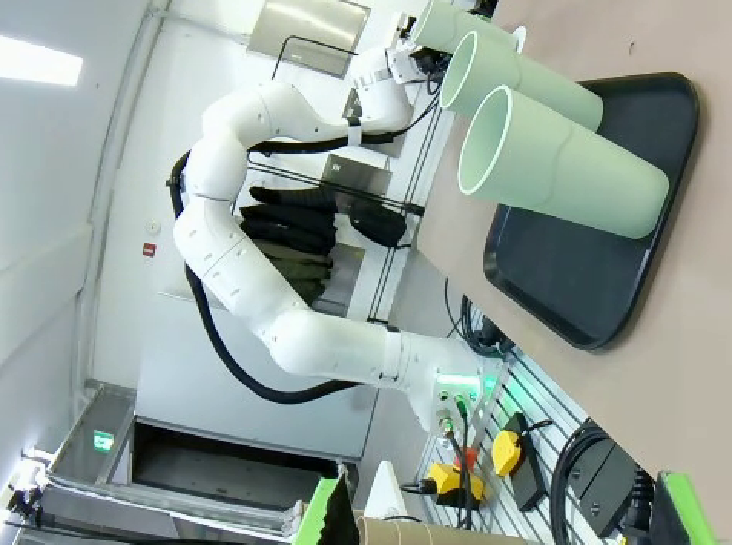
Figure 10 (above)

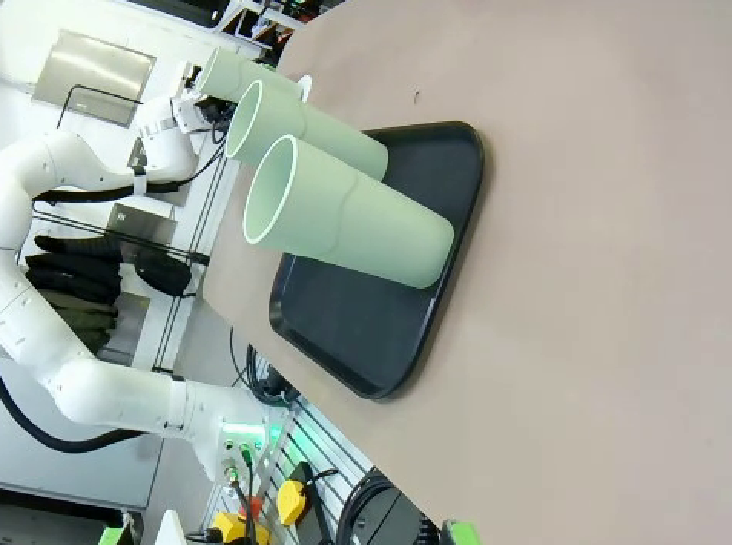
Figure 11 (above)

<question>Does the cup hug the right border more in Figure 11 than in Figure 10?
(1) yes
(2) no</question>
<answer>(2)</answer>
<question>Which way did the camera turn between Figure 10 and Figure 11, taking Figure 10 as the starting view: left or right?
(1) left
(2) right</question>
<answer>(2)</answer>
